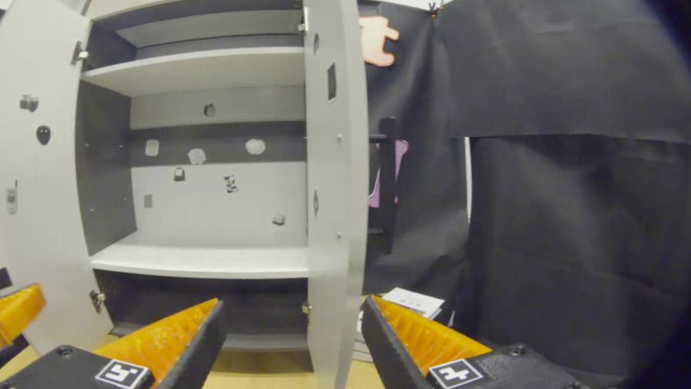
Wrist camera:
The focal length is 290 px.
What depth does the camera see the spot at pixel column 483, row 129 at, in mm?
Approximately 915 millimeters
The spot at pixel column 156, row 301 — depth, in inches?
Approximately 23.1 inches
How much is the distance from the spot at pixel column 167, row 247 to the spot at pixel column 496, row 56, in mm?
Approximately 1212 millimeters
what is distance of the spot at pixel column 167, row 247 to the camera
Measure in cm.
Approximately 56.6 centimeters
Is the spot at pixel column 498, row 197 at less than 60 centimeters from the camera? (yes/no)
No
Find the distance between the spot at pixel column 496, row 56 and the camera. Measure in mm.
Approximately 779 millimeters
